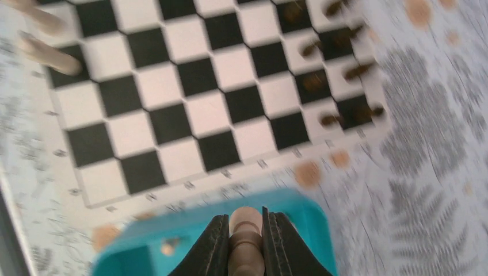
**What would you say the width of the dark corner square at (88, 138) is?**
Around 3.3 centimeters.

